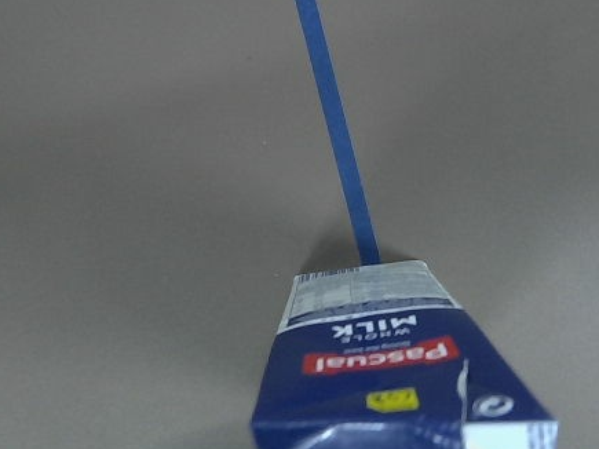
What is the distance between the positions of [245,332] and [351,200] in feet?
0.290

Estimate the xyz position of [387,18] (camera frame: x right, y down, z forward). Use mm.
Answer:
(44, -102, 316)

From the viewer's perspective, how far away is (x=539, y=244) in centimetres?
32.5

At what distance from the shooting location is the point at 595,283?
326mm

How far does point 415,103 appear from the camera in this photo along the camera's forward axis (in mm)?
319

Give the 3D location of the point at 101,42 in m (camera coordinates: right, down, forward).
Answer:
(-0.097, -0.090, 0.322)

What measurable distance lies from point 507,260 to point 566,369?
0.067 metres

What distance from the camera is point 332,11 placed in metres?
0.317

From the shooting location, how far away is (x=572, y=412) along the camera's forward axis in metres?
0.334

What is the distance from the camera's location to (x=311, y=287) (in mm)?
305

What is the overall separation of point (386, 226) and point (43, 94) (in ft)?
0.601

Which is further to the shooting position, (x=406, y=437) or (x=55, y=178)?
(x=55, y=178)

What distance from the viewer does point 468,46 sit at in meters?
0.315

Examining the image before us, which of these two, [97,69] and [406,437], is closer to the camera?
[406,437]

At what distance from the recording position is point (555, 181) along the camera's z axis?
0.320 metres

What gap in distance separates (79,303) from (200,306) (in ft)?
0.203

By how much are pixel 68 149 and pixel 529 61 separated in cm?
23.5

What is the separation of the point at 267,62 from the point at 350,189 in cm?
7.5

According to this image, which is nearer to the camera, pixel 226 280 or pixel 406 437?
pixel 406 437

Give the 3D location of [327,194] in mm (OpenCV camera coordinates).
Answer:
(14, -15, 326)

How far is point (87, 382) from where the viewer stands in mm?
341
